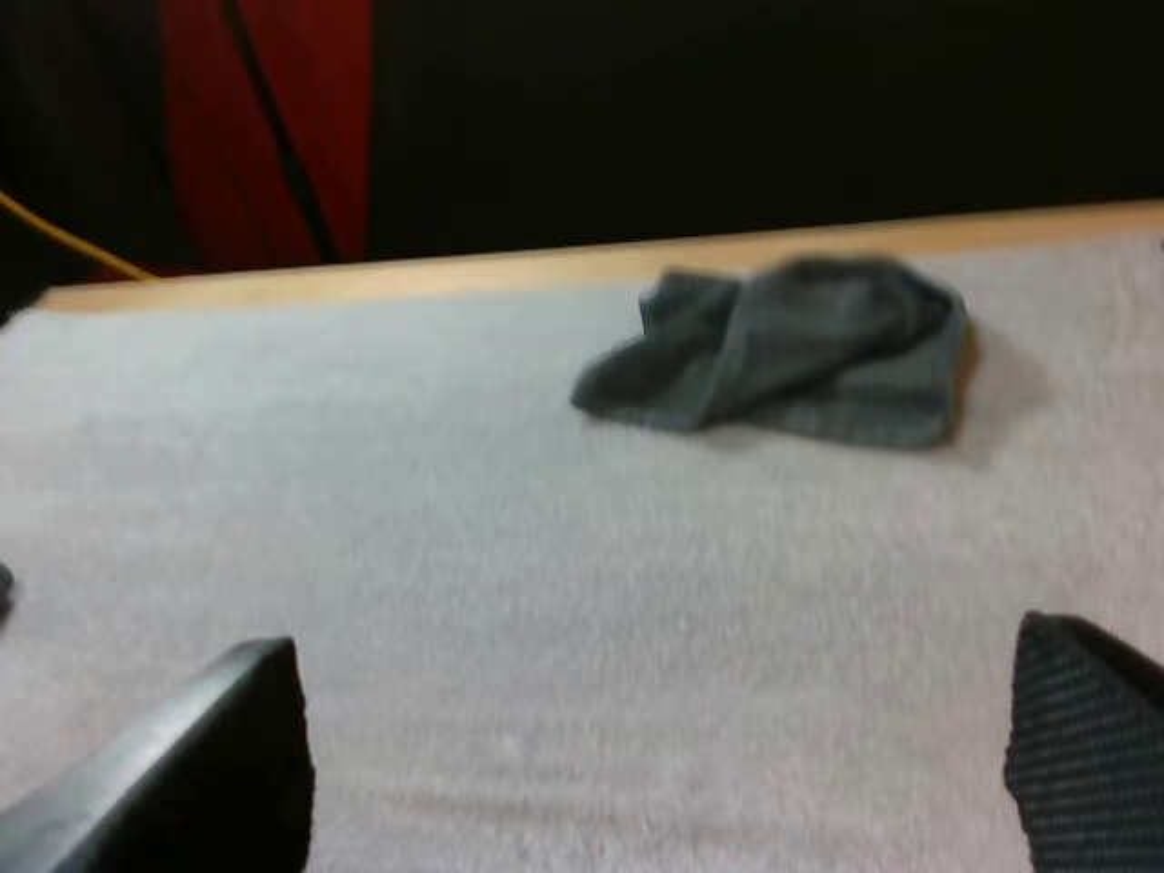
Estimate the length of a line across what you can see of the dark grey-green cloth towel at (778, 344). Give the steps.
True size ≈ 19.6 cm
Opposite edges: (642, 334), (961, 358)
Apparent size = √((961 - 642)² + (358 - 334)²) = 320 px
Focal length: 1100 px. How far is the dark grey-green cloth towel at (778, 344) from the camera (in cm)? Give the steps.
Depth = focal length · true size / apparent size = 1100 · 19.6 / 320 = 67.4 cm
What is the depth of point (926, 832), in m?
0.443
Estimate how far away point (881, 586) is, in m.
0.548
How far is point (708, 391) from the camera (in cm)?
67.9
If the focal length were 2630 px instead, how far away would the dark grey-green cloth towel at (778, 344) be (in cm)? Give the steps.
Depth = focal length · true size / apparent size = 2630 · 19.6 / 320 = 161.1 cm
